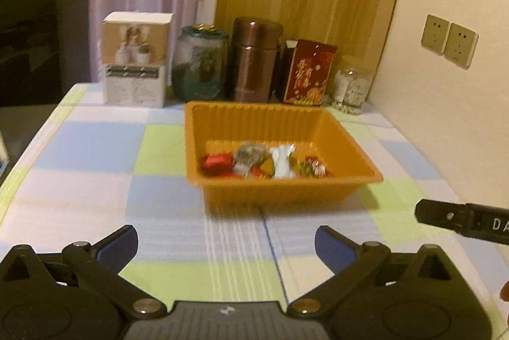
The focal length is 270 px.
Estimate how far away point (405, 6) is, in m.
0.552
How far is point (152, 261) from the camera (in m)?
0.276
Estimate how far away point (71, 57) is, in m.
0.689
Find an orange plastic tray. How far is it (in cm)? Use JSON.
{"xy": [216, 127], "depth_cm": 47.6}
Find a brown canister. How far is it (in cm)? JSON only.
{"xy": [255, 50], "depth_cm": 54.6}
